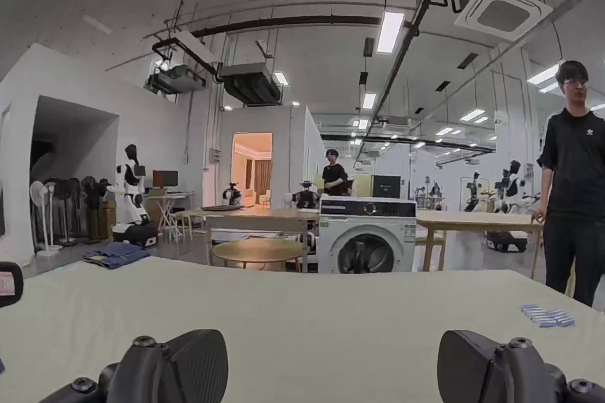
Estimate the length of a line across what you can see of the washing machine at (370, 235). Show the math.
True size ≈ 58.3 cm
Opposite edges: (318, 233), (415, 238)
Size in pixels = √((415 - 318)² + (238 - 233)²) = 97 px
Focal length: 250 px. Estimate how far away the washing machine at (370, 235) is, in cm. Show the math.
Depth = focal length × true size / size in pixels = 250 × 58.3 / 97 = 150.3 cm
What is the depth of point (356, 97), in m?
8.150
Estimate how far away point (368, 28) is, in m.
5.460
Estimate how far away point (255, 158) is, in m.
6.719
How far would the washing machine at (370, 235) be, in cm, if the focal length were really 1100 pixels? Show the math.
Depth = focal length × true size / size in pixels = 1100 × 58.3 / 97 = 661.1 cm
